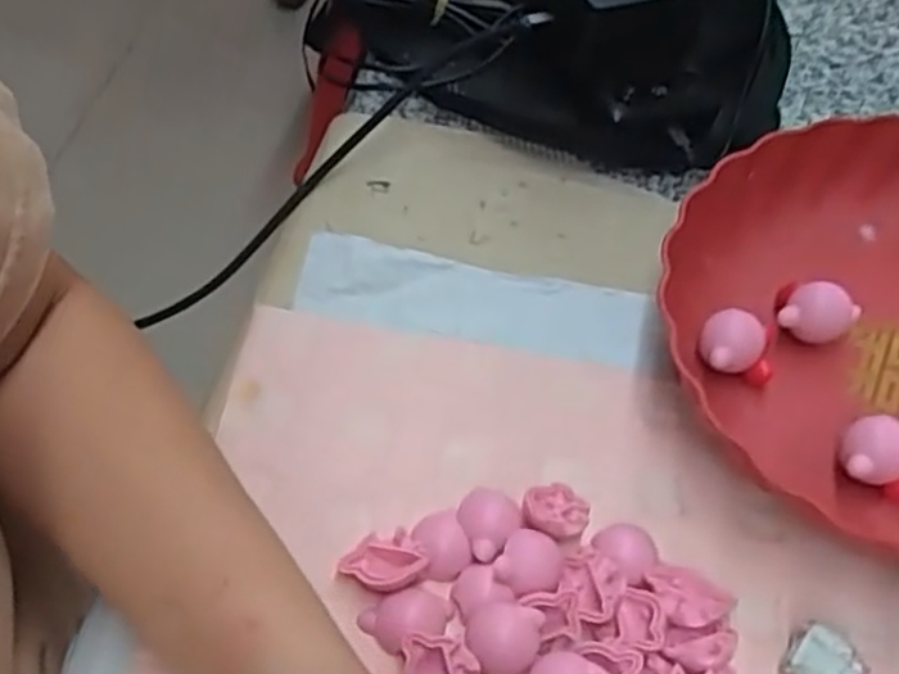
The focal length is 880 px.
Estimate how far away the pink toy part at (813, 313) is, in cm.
42.7
